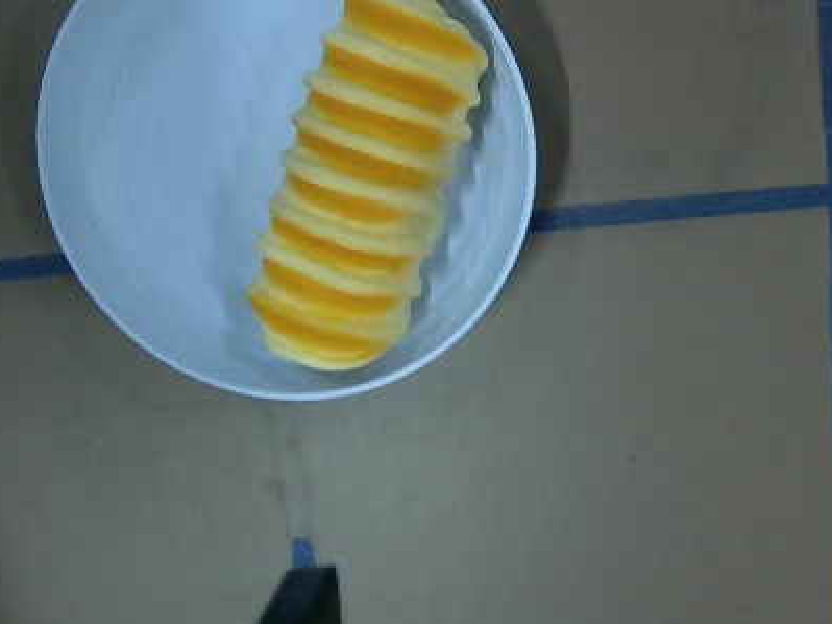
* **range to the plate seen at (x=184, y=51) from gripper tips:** 320 mm
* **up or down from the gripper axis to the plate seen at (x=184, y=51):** up
